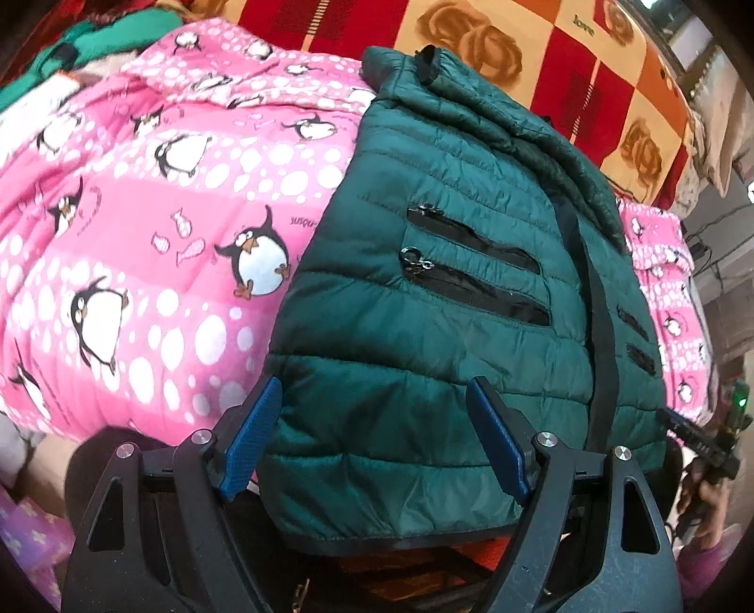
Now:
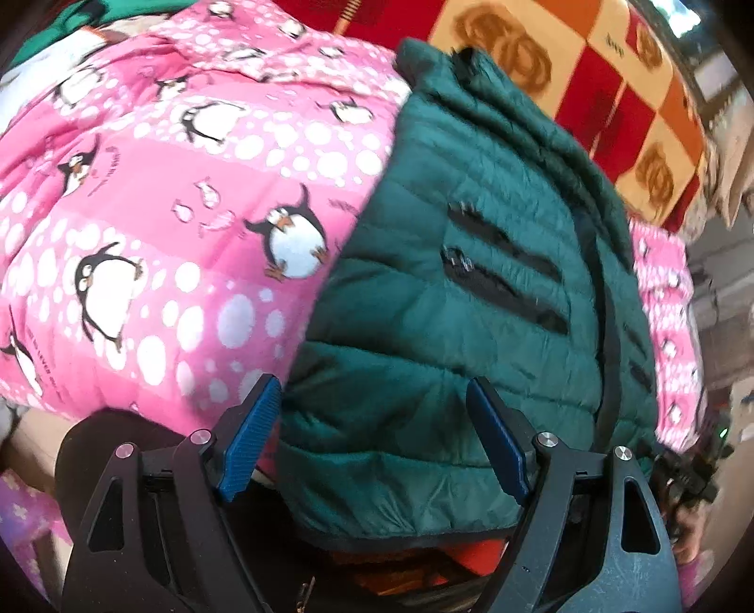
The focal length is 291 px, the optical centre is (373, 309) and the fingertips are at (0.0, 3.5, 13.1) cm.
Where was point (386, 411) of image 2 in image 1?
[350, 414]
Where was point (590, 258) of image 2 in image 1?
[573, 244]
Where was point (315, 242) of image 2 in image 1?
[279, 259]
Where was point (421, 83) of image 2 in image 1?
[383, 90]
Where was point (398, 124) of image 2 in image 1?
[359, 134]
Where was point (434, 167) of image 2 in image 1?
[393, 173]
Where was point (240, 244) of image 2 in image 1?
[211, 269]
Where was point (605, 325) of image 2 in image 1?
[592, 311]
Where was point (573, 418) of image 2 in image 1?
[561, 411]
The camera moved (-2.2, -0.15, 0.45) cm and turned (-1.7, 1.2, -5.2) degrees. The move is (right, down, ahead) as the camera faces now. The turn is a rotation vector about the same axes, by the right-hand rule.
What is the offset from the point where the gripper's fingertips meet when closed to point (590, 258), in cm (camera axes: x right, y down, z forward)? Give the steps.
Same point in image 1: (573, 244)
Lens distortion: too large to triangulate
Estimated depth ≈ 22.5 cm
Right of the camera ≈ 21.4 cm
Down from the camera ≈ -5.0 cm
From the fingertips = (right, down, depth) − fingertips = (21.4, -5.0, 22.5) − (0.0, 3.5, 13.1) = (21.4, -8.5, 9.4) cm
Would the fingertips close on that exact spot? no
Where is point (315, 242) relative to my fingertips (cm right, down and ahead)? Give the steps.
Same point in image 1: (279, 259)
Lens distortion: small
Without the rotation = (279, 259) rotated by (1.7, -1.2, 5.2) degrees = (277, 241)
Shift in x = 277 − 315 = -38 px
Pixels from centre = 277 − 373 = -96 px
Depth = (focal length × move right − pixels from centre × move ahead) ÷ shift = (291 × (-2.2) − (-96) × 0.45) ÷ (-38) = (-640.2 − (-43.2)) ÷ (-38) = -597 ÷ (-38) = 15.7 cm
Right of the camera = (x − centre x) × depth ÷ focal length = (315 − 373) × 15.7 ÷ 291 = -3.1 cm
Down from the camera = (y − centre y) × depth ÷ focal length = (242 − 309) × 15.7 ÷ 291 = -3.6 cm
From the fingertips = (right, down, depth) − fingertips = (-3.1, -3.6, 15.7) − (0.0, 3.5, 13.1) = (-3.1, -7.1, 2.6) cm
Would the fingertips close on that exact spot? no
